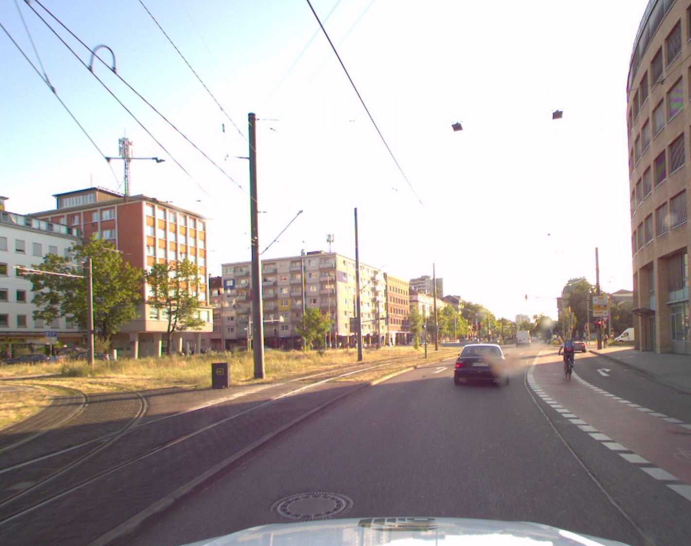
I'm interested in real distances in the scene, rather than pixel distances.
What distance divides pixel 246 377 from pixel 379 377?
264 inches

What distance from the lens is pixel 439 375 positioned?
66.5 feet

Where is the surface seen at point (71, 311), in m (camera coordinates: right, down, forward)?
(-29.09, 4.43, 53.77)

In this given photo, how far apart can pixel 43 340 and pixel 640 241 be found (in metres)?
67.1

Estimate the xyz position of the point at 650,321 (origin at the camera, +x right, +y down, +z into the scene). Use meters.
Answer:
(25.07, 3.92, 36.33)

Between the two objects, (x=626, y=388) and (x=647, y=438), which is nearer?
(x=647, y=438)

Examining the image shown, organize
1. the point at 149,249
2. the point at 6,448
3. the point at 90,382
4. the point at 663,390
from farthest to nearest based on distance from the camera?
the point at 149,249
the point at 90,382
the point at 663,390
the point at 6,448

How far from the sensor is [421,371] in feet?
76.1

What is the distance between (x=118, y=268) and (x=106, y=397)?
4797cm

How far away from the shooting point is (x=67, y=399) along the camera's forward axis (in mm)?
15215

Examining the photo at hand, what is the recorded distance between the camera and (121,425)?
9.64 meters

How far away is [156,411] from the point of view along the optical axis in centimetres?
1130

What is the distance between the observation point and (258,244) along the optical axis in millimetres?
20707

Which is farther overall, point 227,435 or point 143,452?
point 227,435

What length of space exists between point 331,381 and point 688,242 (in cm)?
2469

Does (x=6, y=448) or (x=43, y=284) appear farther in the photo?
(x=43, y=284)

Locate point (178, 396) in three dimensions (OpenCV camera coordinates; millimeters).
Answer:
(-4991, 3744, 14436)

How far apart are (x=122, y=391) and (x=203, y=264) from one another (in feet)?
213

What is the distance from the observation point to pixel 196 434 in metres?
8.19

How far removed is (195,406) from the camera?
12.1 metres

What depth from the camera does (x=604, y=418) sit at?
8.58 meters

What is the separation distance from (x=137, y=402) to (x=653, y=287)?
1518 inches

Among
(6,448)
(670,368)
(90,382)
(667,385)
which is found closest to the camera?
(6,448)
